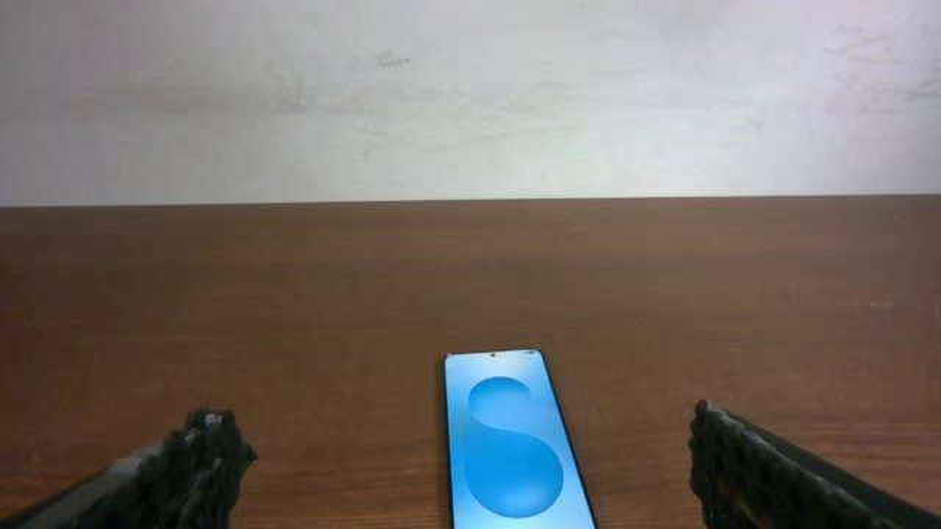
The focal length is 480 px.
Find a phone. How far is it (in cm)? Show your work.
Pixel: (515, 476)
Edge pixels: (448, 444), (567, 438)
Size in the image = sqrt((567 - 448)**2 + (444 - 438)**2) = 119 px
True size ~ 7.2 cm
Distance from the camera = focal length * true size / size in the image = 480 * 7.2 / 119 = 29.0 cm
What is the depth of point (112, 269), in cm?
46.5
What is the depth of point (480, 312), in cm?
41.0
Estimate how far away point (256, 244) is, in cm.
51.1
